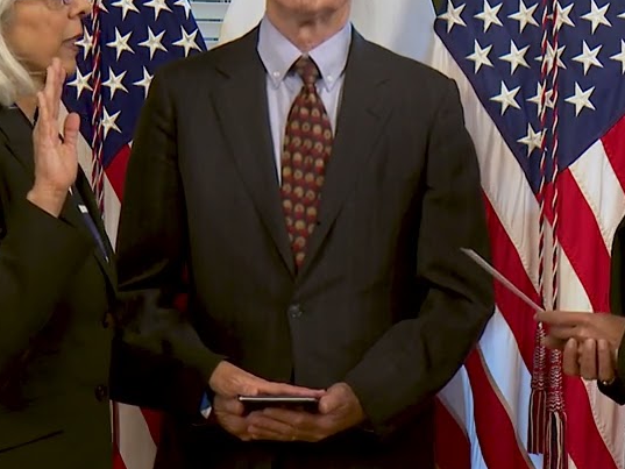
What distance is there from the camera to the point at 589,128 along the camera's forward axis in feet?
9.43

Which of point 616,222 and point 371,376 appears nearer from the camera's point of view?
point 371,376

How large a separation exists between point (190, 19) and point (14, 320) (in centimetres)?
147

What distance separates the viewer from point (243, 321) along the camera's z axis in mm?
2440

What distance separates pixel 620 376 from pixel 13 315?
0.85 metres

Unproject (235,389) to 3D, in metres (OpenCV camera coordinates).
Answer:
(-0.13, 0.27, 2.33)

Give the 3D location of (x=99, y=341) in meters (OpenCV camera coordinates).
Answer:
(-0.32, 0.16, 2.08)

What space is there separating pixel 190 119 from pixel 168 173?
4.4 inches

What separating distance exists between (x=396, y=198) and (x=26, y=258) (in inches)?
32.2

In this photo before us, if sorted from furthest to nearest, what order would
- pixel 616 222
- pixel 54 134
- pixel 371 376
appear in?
pixel 616 222
pixel 371 376
pixel 54 134

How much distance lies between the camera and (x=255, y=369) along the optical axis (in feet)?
7.99

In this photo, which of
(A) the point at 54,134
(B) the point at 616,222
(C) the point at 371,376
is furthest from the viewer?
(B) the point at 616,222

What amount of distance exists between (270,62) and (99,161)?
69 centimetres

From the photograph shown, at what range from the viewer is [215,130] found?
2495 millimetres

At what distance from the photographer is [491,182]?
116 inches

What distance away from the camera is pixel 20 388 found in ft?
6.51

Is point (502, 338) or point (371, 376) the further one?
point (502, 338)

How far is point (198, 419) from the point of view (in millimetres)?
2437

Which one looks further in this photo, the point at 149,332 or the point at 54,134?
the point at 149,332

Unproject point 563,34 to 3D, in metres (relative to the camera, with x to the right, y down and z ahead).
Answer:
(0.55, -0.44, 2.90)

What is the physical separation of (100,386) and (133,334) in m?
0.35

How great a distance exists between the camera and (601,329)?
1.95 m

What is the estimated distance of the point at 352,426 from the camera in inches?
93.4
